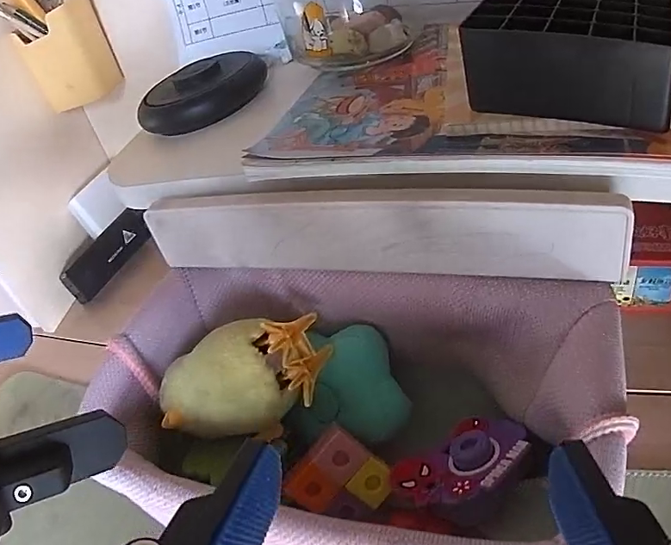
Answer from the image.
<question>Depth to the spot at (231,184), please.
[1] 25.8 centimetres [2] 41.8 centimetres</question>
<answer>[1] 25.8 centimetres</answer>
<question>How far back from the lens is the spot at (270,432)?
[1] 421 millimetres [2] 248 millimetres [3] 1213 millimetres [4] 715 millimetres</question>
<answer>[2] 248 millimetres</answer>
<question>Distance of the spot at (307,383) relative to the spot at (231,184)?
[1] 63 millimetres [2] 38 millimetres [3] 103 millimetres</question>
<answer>[3] 103 millimetres</answer>
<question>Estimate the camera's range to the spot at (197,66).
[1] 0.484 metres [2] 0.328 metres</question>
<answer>[2] 0.328 metres</answer>
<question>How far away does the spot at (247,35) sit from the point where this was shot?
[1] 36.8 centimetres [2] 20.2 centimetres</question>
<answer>[1] 36.8 centimetres</answer>
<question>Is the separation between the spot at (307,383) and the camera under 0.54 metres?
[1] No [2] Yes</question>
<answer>[2] Yes</answer>
